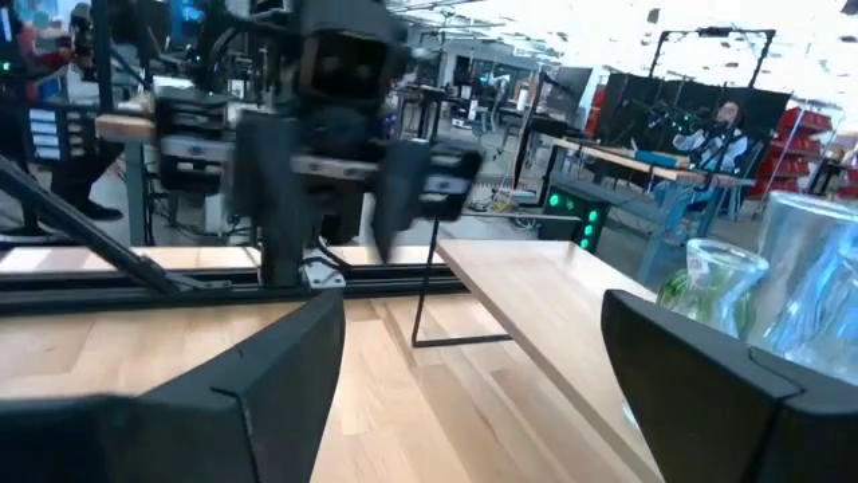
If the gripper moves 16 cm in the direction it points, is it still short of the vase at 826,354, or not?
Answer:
no
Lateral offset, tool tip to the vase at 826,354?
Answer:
6.4 in right
